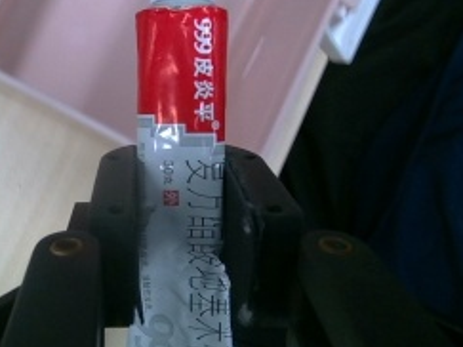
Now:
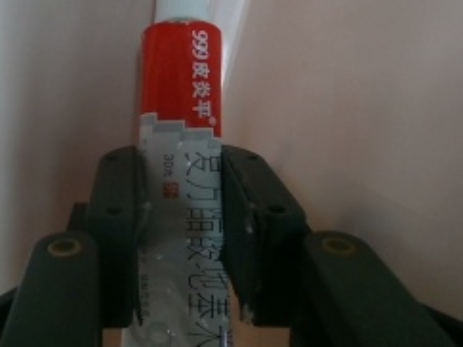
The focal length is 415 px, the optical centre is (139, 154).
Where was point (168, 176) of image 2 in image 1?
moved
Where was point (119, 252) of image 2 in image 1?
on the gripper
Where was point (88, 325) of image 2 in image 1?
on the gripper
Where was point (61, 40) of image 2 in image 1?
out of view
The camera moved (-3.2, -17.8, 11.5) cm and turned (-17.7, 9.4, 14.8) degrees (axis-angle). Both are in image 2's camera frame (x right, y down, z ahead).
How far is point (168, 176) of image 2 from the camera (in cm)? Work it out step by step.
Match in image 1: it moved, so can't triangulate
Estimated depth ≈ 9.7 cm
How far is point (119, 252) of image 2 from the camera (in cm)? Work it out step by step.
Match in image 1: it moves with the camera, so can't triangulate
Estimated depth ≈ 7.6 cm
